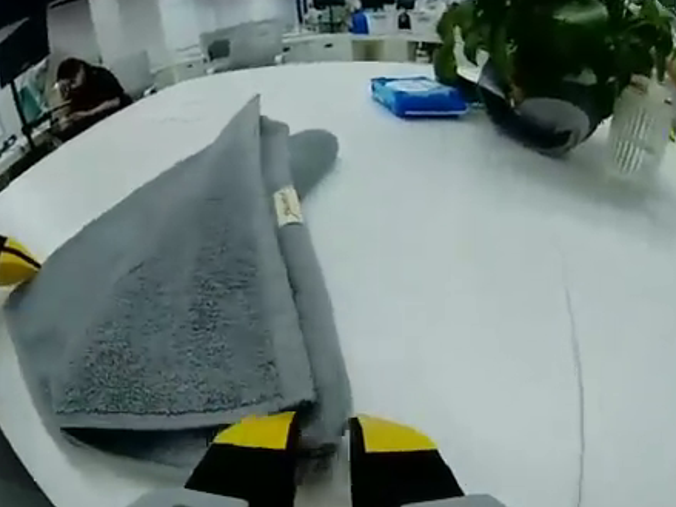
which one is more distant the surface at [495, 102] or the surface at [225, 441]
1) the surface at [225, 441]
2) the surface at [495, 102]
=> 2
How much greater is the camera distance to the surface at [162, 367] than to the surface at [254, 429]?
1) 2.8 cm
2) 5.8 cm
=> 1
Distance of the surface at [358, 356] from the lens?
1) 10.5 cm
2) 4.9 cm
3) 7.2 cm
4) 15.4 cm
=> 4
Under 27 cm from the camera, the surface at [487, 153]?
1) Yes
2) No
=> 2
